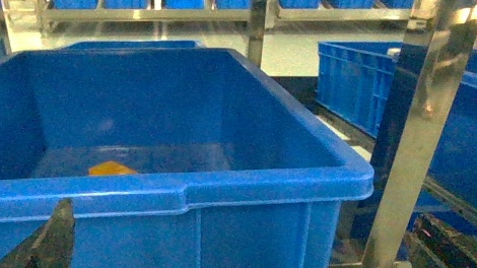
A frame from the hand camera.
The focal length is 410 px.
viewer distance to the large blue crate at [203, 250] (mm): 251
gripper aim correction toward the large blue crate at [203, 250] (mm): left by 7, then down by 114
